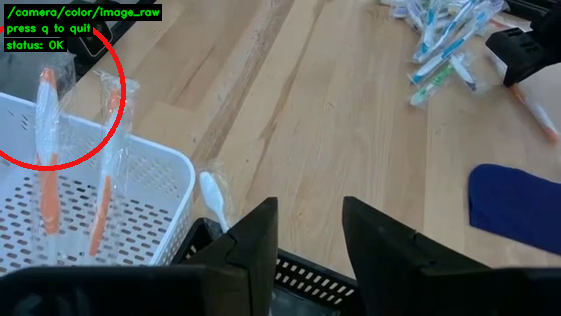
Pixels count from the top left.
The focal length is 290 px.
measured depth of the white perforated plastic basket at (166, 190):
255 mm
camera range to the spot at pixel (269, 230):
77 mm
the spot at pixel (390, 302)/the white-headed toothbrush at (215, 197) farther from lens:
the white-headed toothbrush at (215, 197)
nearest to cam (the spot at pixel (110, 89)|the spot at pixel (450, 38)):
the spot at pixel (110, 89)
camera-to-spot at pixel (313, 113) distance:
354 mm
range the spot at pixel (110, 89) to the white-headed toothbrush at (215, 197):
103 mm
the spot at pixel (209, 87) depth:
349 mm
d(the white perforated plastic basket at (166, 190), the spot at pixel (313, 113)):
193 mm
